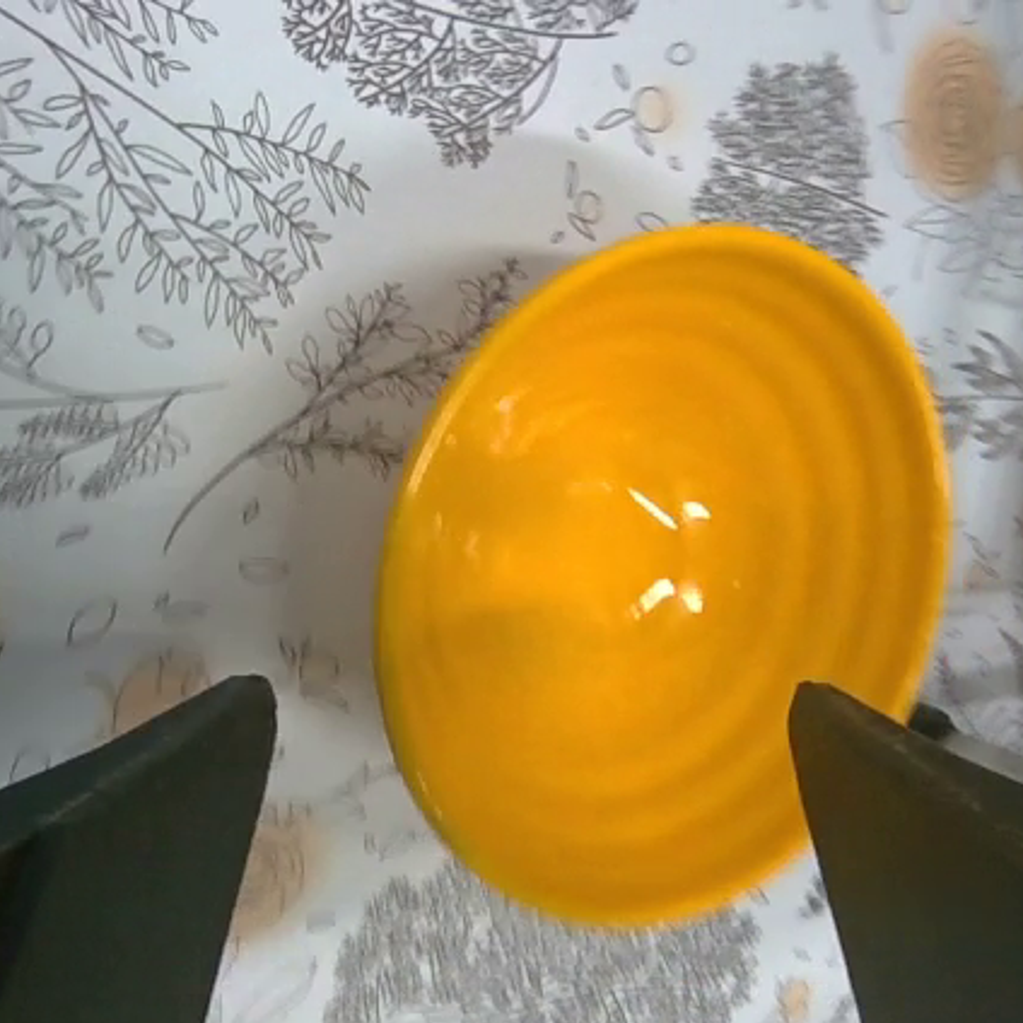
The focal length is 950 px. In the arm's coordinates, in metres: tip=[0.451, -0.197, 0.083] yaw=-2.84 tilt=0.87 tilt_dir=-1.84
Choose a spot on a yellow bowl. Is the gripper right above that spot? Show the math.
Yellow bowl: pixel (671, 512)
Spot straight below the gripper: (450, 664)
Offset right in the image ≈ 0.058 m
Offset up in the image ≈ 0.024 m
Image right, in the arm's axes = (cos(yaw), sin(yaw)) = (cos(-2.84), sin(-2.84)) = (-0.955, -0.297)
Image up, in the arm's axes = (-sin(yaw), cos(yaw)) = (0.297, -0.955)
Move = offset right × image right + offset up × image up = 0.058 × (-0.955, -0.297) + 0.024 × (0.297, -0.955) = (-0.048, -0.040) m
Goal = tip + move = (0.451, -0.197) + (-0.048, -0.040) = (0.403, -0.237) m
Length of the move = √((-0.048)² + (-0.040)²) = 0.062 m
Lined up (within 0.02 m)? 0.062 ≥ 0.02, so no
